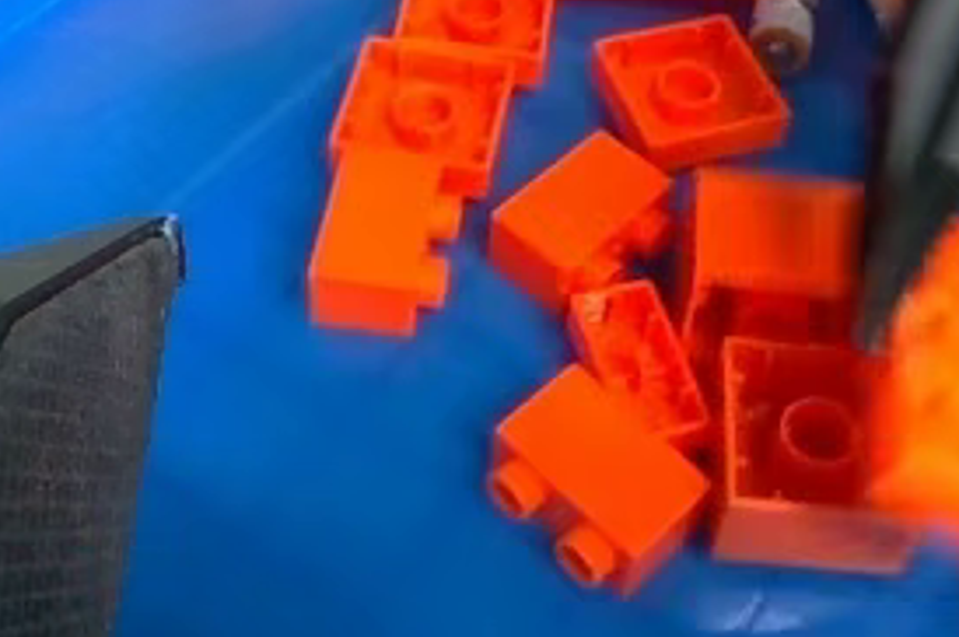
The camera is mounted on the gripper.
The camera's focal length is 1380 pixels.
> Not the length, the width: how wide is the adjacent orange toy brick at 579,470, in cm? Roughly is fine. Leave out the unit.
2
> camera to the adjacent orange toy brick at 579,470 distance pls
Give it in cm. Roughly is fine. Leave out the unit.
21
